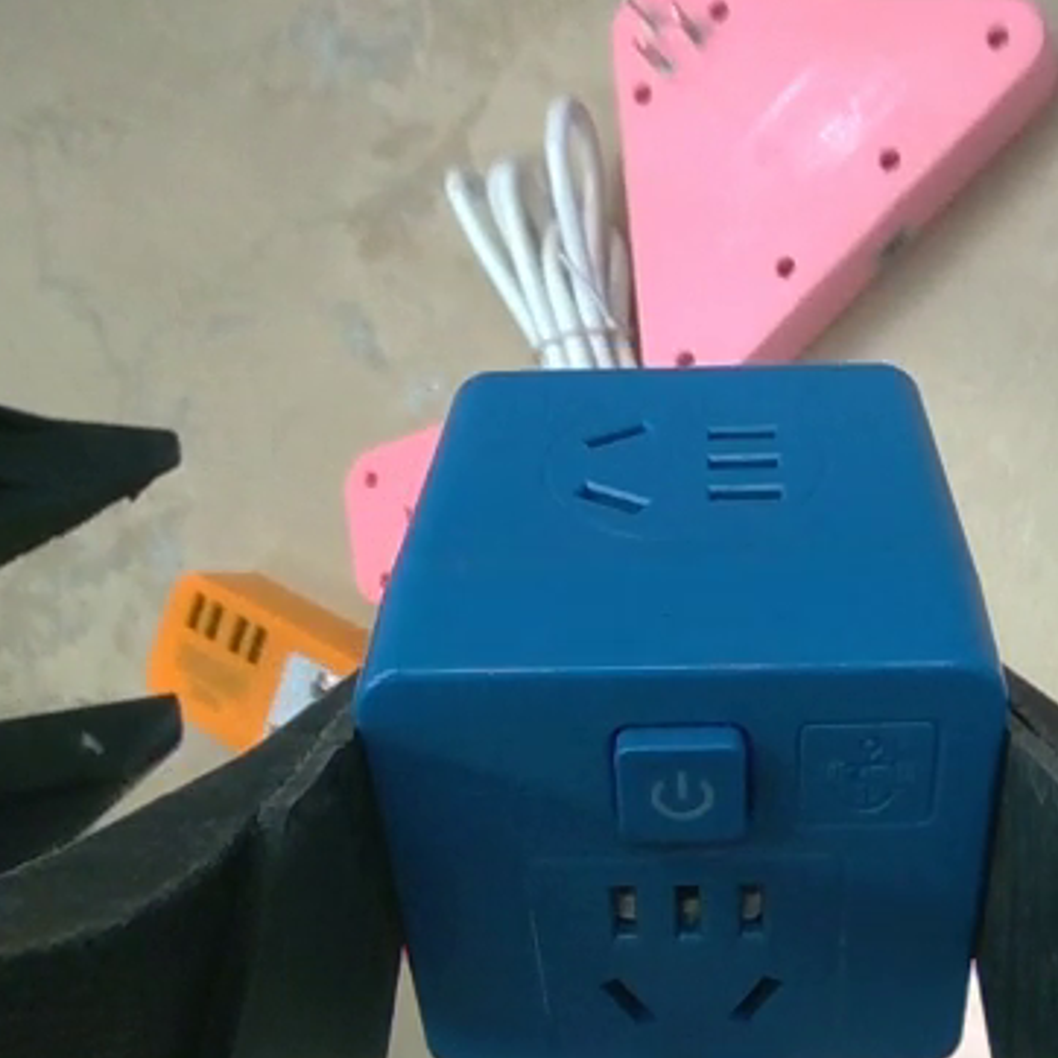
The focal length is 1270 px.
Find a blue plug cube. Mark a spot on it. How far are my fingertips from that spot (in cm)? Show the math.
Where the fingertips would meet: pixel (691, 684), depth ≈ 14.8 cm
Blue plug cube: pixel (688, 705), depth ≈ 11.0 cm
Ahead = object depth - fingertip depth = 11.0 - 14.8 = -3.8 cm
Right of the fingertips ≈ 0.0 cm
Down from the fingertips ≈ -0.5 cm
Total distance = √(ahead² + right² + down²) = √((-3.8)² + 0.0² + (-0.5)²) = 3.8 cm
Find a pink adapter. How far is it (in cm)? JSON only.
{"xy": [816, 103], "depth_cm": 36.8}
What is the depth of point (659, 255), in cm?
38.2
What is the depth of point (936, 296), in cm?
37.8
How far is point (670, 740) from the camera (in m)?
0.110
